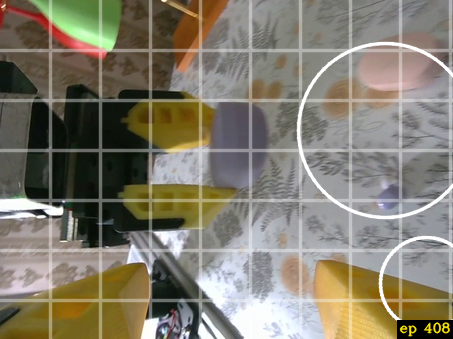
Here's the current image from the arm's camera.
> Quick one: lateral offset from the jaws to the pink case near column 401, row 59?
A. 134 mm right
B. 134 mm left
A. 134 mm right
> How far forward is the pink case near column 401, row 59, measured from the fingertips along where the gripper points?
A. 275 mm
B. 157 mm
B. 157 mm
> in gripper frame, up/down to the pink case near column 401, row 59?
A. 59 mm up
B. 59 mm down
A. 59 mm up
